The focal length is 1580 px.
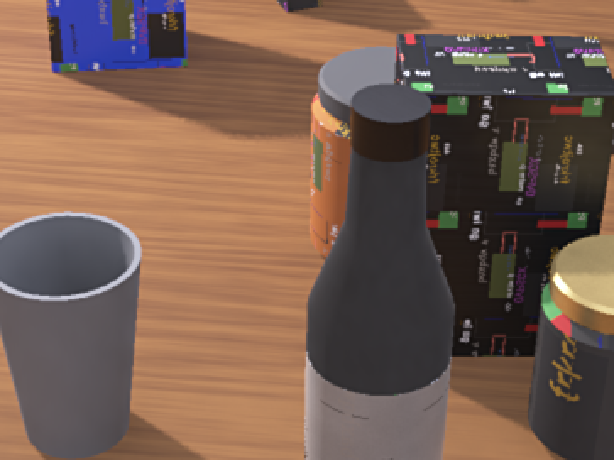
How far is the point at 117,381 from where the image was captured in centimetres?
74.7

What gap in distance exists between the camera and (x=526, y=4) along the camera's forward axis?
1.20m

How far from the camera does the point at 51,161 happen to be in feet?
3.26

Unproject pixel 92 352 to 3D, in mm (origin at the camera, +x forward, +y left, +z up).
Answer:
(724, 98, -56)

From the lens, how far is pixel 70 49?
1.08 m

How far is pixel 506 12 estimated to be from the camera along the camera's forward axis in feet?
3.90

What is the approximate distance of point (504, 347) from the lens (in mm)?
830

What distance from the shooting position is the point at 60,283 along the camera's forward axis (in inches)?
30.39

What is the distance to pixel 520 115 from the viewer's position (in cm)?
75.3

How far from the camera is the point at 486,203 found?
78.0 cm
